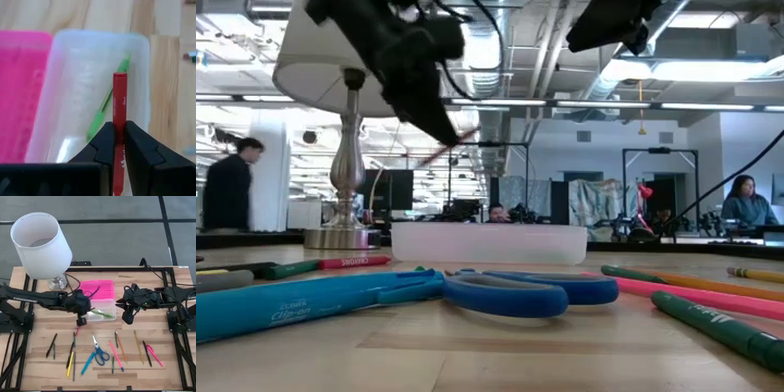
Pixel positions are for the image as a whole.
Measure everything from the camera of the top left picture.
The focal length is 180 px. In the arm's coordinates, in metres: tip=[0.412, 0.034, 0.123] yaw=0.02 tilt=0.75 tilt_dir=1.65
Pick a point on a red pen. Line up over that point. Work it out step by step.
Red pen: pixel (118, 100)
Where the gripper would land: (120, 130)
Offset right in the picture ≈ -0.001 m
Offset up in the picture ≈ 0.009 m
Picture right, in the arm's axes = (cos(yaw), sin(yaw)) = (cos(0.02), sin(0.02)) = (1.000, 0.020)
Picture up, in the arm's axes = (-sin(yaw), cos(yaw)) = (-0.020, 1.000)
Move = offset right × picture right + offset up × picture up = -0.001 × (1.000, 0.020) + 0.009 × (-0.020, 1.000) = (-0.001, 0.009) m
Target = tip + move = (0.412, 0.034) + (-0.001, 0.009) = (0.411, 0.043) m
Length of the move = √((-0.001)² + 0.009²) = 0.009 m
Lined up to begin with (within 0.02 m)? 0.009 < 0.02, so yes
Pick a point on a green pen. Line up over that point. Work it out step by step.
Green pen: pixel (105, 106)
Where the gripper would land: (120, 130)
Offset right in the picture ≈ -0.016 m
Offset up in the picture ≈ 0.059 m
Picture right, in the arm's axes = (cos(yaw), sin(yaw)) = (cos(0.02), sin(0.02)) = (1.000, 0.020)
Picture up, in the arm's axes = (-sin(yaw), cos(yaw)) = (-0.020, 1.000)
Move = offset right × picture right + offset up × picture up = -0.016 × (1.000, 0.020) + 0.059 × (-0.020, 1.000) = (-0.017, 0.059) m
Target = tip + move = (0.412, 0.034) + (-0.017, 0.059) = (0.395, 0.093) m
Length of the move = √((-0.017)² + 0.059²) = 0.061 m
Lined up to begin with (within 0.02 m)? 0.061 ≥ 0.02, so no
